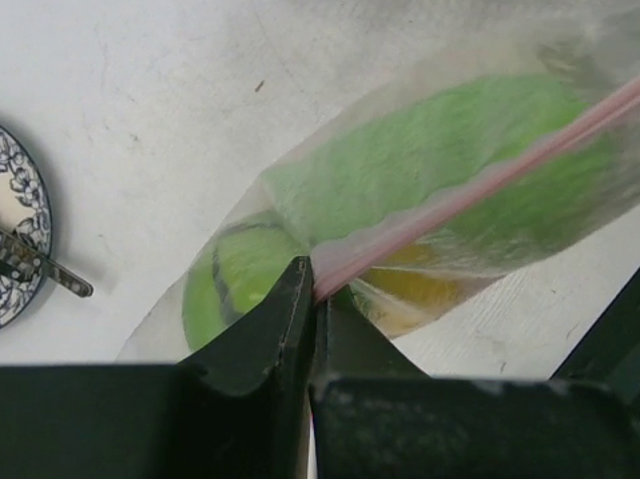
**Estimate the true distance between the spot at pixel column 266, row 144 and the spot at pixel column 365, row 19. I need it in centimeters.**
Around 13.5 cm.

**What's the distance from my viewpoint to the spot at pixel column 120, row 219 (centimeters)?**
It's 48.5 cm away.

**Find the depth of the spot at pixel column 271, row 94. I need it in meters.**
I'd say 0.451 m.

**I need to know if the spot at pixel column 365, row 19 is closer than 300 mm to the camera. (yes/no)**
No

